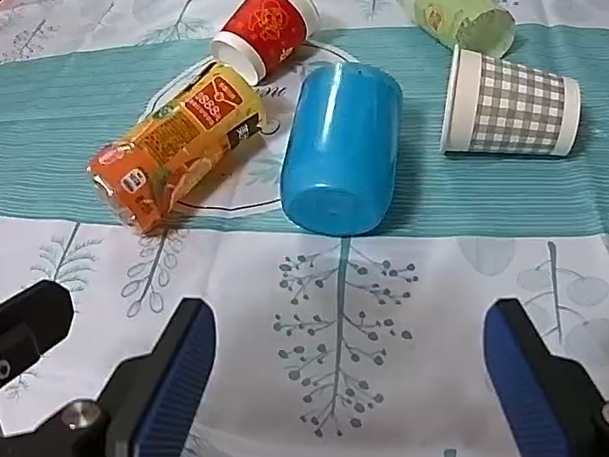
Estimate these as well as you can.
Q1. Which side of centre, right or left, is the only one the checked paper cup at pixel (509, 104) is absent from?
A1. left

Q2. When the wrist drifts left in the image from above the pale green cup at pixel (453, 1), is it going toward or away from the red paper cup at pixel (265, 30)?
A2. toward

Q3. Turned a quarter turn counterclockwise, would the pale green cup at pixel (453, 1) sit above the blue plastic cup at pixel (343, 151) in the picture?
A3. yes

Q4. If you read the image row by row starting at the bottom edge, which of the pale green cup at pixel (453, 1) or the orange bottle at pixel (181, 145) comes up first?
A4. the orange bottle

Q5. If the checked paper cup at pixel (509, 104) were dragged vertically to the bottom of the photo, would the bottom-left quarter contain it?
A5. no

